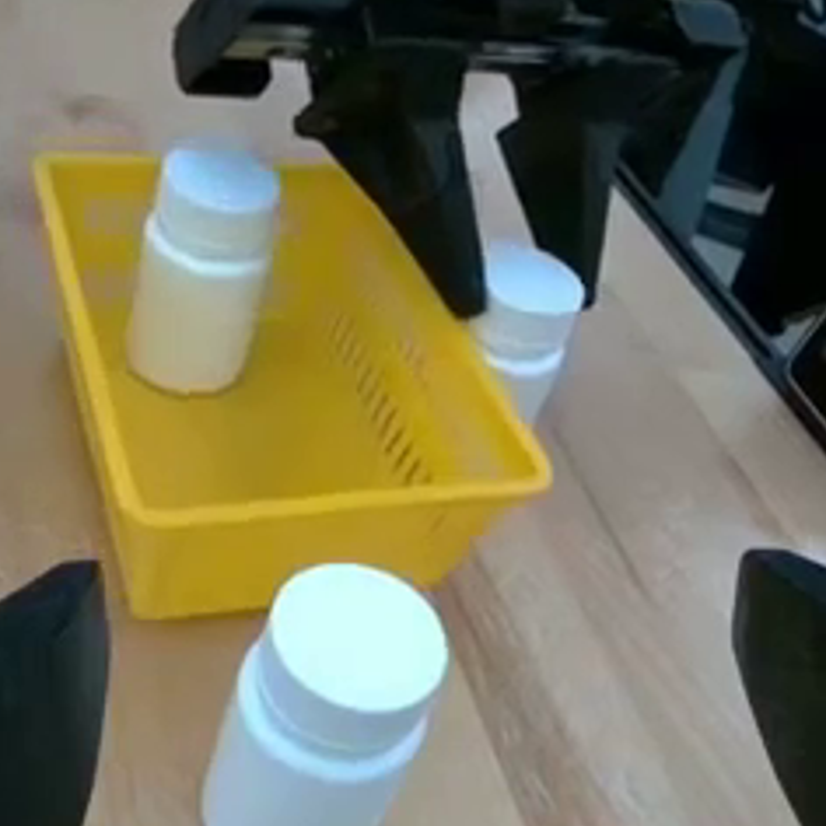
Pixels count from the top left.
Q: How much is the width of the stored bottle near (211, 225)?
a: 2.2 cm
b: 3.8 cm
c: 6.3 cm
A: b
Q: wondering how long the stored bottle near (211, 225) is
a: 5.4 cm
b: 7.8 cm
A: b
